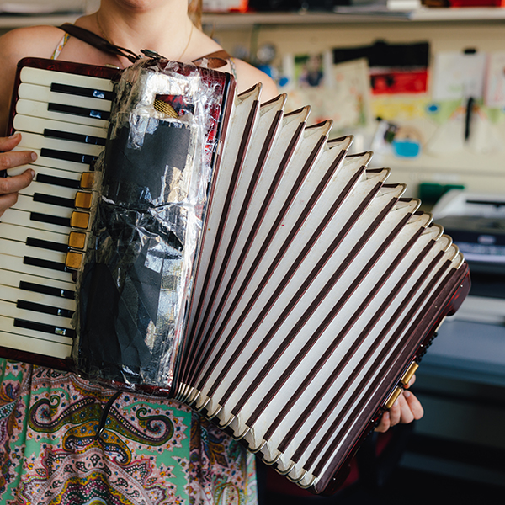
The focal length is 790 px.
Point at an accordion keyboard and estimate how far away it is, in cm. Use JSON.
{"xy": [46, 212], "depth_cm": 97.0}
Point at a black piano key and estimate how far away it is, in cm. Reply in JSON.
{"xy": [73, 137], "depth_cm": 95.5}
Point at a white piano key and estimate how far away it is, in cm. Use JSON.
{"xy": [63, 78], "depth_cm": 95.3}
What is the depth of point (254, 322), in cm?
99.0
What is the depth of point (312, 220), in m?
0.977
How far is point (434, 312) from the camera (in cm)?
101.1
